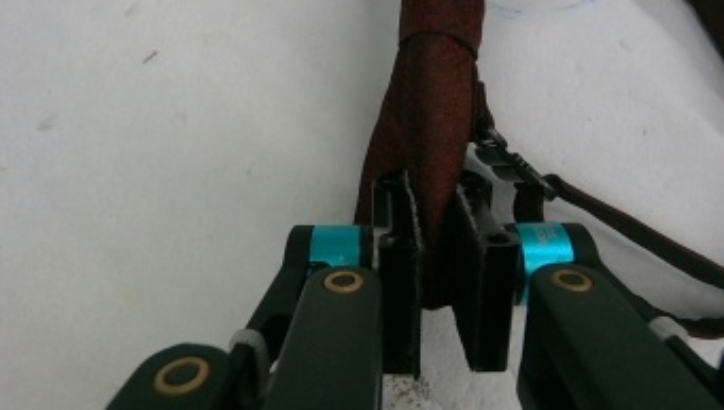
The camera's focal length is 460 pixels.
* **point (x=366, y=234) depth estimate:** 83 millimeters.
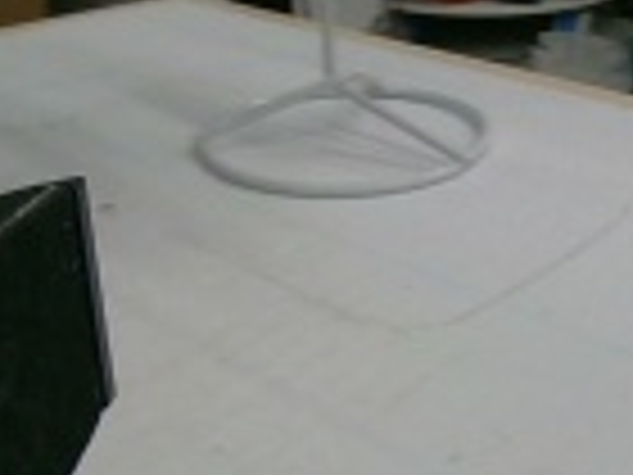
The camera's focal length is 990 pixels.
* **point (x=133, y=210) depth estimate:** 409 millimeters.
